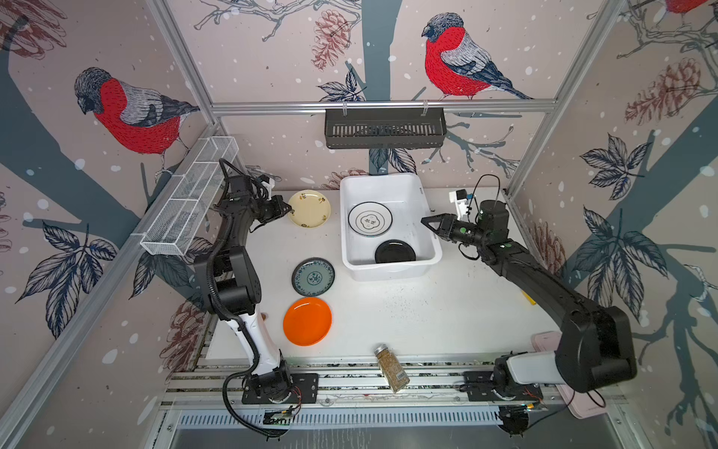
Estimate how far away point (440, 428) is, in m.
0.70
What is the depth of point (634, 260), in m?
0.68
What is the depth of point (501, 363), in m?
0.67
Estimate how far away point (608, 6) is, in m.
0.72
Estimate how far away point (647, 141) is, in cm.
63.0
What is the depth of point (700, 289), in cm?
54.1
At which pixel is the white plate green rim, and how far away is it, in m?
(367, 219), 1.118 m
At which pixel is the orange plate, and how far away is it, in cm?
(308, 320), 86.8 cm
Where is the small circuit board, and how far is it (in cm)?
(270, 418), 71.9 cm
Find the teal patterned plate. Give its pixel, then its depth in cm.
(313, 276), 97.0 cm
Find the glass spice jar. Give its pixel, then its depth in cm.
(398, 380), 71.9 cm
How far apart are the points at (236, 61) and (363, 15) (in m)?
0.42
